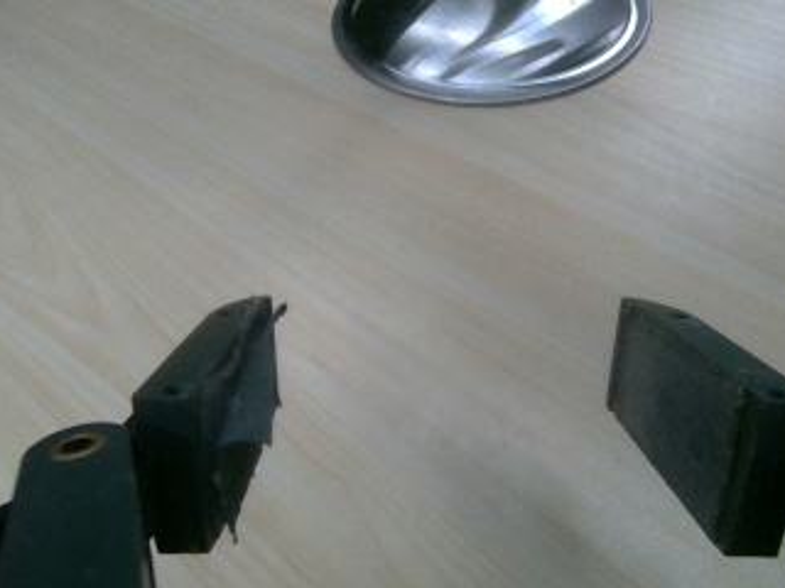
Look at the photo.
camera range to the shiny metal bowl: 23 cm
